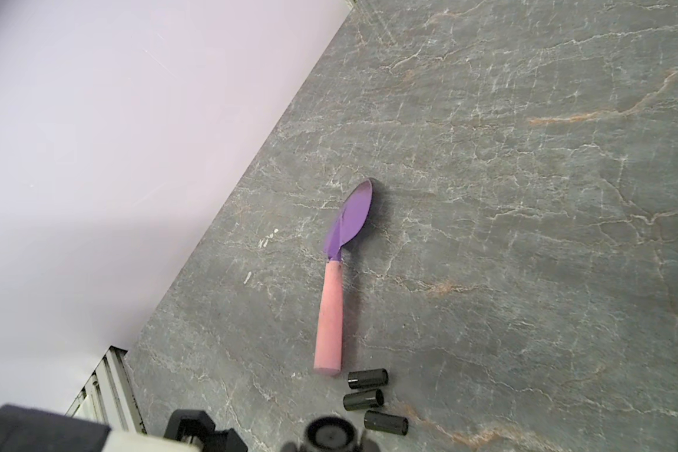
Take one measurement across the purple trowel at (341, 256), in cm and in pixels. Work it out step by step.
Physical span ~ 18.8 cm
Opposite edges: (320, 373), (354, 190)
Span in the image = sqrt((354 - 320)**2 + (373 - 190)**2) = 186 px
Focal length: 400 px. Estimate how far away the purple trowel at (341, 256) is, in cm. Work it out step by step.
Depth = focal length * physical span / span in the image = 400 * 18.8 / 186 = 40.4 cm
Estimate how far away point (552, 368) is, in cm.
26.9
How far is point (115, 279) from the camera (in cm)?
61.5
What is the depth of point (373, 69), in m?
0.55
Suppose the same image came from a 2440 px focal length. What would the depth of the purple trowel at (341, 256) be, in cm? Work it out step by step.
Depth = focal length * physical span / span in the image = 2440 * 18.8 / 186 = 246.6 cm
